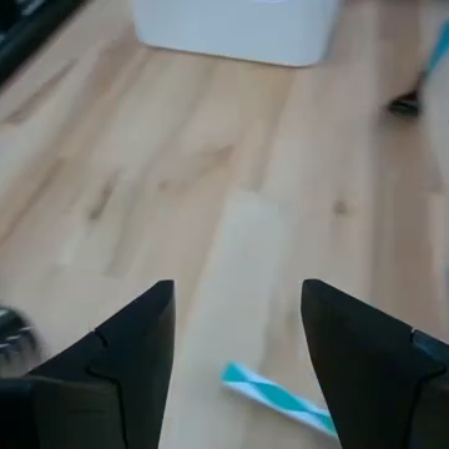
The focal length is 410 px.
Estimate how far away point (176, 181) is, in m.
0.283
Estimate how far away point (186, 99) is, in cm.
33.9
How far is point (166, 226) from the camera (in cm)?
26.0
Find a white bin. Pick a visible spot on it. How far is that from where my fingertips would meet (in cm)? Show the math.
Where the fingertips would meet: pixel (239, 299), depth ~ 11.0 cm
White bin: pixel (275, 31), depth ~ 33.6 cm
Forward = object depth - fingertip depth = 33.6 - 11.0 = 22.6 cm
Right of the fingertips ~ 5.1 cm
Down from the fingertips ~ -18.3 cm
Distance = sqrt(forward**2 + right**2 + down**2) = sqrt(22.6**2 + 5.1**2 + (-18.3)**2) = 29.5 cm
